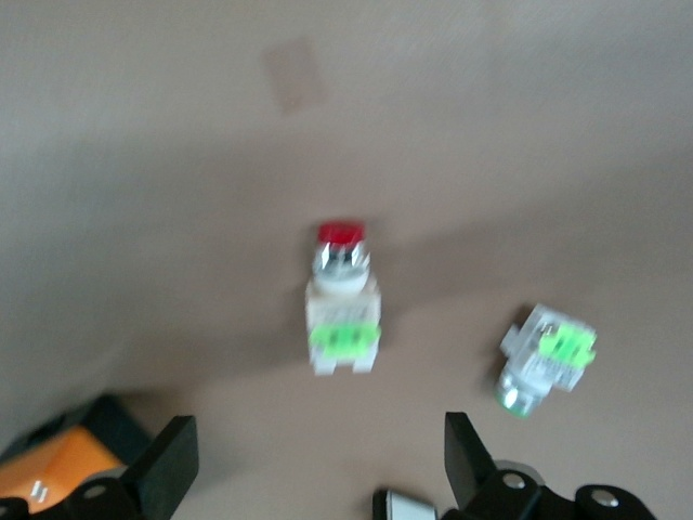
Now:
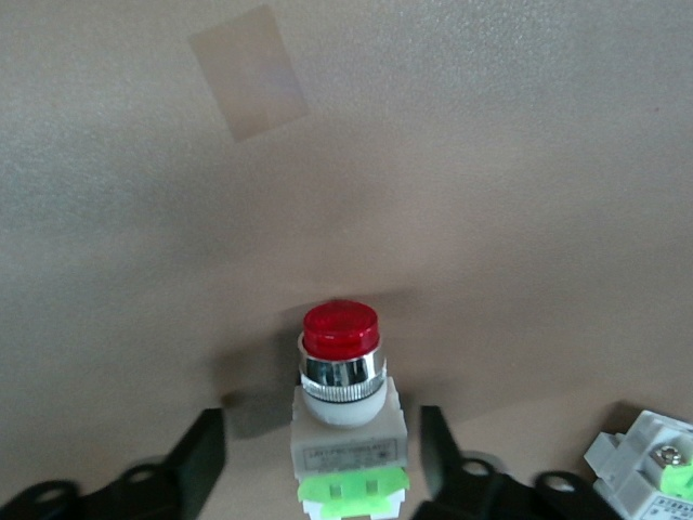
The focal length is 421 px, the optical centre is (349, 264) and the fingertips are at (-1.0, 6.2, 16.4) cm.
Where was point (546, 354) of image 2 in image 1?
[471, 268]
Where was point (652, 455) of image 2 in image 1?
[536, 332]
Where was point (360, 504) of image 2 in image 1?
[348, 352]
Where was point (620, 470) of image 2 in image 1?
[518, 348]
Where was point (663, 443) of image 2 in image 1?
[543, 325]
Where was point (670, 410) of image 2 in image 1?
[553, 305]
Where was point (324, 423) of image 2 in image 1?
[327, 295]
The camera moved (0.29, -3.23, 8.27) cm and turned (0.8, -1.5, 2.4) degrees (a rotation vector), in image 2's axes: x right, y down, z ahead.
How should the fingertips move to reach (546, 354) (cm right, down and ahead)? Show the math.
In image 1: (471, 268)
Lens distortion: small
Corrected for the turn = (471, 268) rotated by (-0.8, 1.5, -2.4) degrees = (483, 269)
Shift in y = 269 - 354 = -85 px
Pixels from centre = 269 - 264 = 5 px
Depth = (focal length · move down - pixels from centre · move ahead) / shift = (421 · (-3.23) - 5 · 8.27) / (-85) = (-1359.83 - 41.35) / (-85) = -1401.18 / (-85) = 16.5 cm
Right of the camera = (x - centre x) · depth / focal length = (546 - 349) · 16.5 / 421 = 7.7 cm
Down from the camera = (y - centre y) · depth / focal length = (354 - 264) · 16.5 / 421 = 3.5 cm
From the fingertips = (right, down, depth) - fingertips = (7.7, 3.5, 16.5) - (-1.0, 6.2, 16.4) = (8.7, -2.7, 0.1) cm
If I closed now, would that point be between the fingertips? no
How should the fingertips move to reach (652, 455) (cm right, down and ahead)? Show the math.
In image 1: (536, 332)
Lens distortion: small
Corrected for the turn = (536, 332) rotated by (-0.8, 1.5, -2.4) degrees = (553, 331)
Shift in y = 331 - 455 = -124 px
Pixels from centre = 331 - 264 = 67 px
Depth = (focal length · move down - pixels from centre · move ahead) / shift = (421 · (-3.23) - 67 · 8.27) / (-124) = (-1359.83 - 554.09) / (-124) = -1913.92 / (-124) = 15.4 cm
Right of the camera ≈ 11.2 cm
Down from the camera ≈ 7.1 cm
From the fingertips = (right, down, depth) - fingertips = (11.2, 7.1, 15.4) - (-1.0, 6.2, 16.4) = (12.2, 0.9, -1.0) cm
If I closed now, would that point be between the fingertips? no
